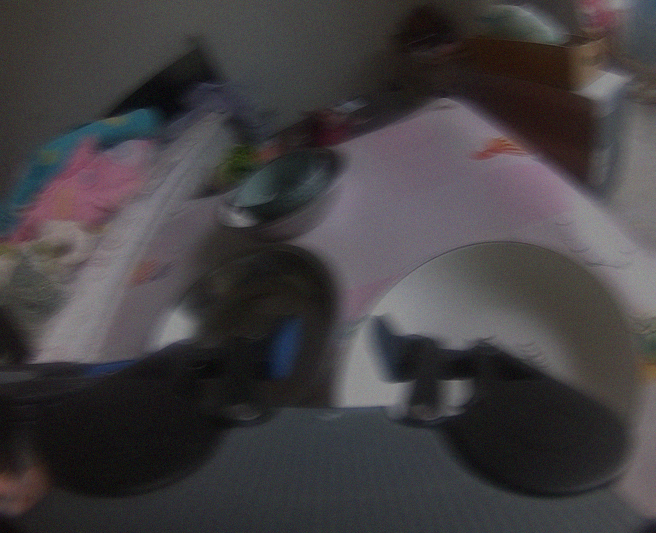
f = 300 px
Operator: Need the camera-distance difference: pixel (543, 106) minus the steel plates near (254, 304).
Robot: Pixel (543, 106) is 13.8 in farther back.
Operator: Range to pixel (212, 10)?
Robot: Depth: 50.0 in.
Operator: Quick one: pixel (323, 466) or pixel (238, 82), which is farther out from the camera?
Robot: It would be pixel (238, 82).
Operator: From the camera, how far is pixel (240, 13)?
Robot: Approximately 51.9 in.
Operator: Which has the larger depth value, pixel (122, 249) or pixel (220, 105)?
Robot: Pixel (220, 105) is the more distant one.
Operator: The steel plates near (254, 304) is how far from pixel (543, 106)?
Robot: 34.8 in
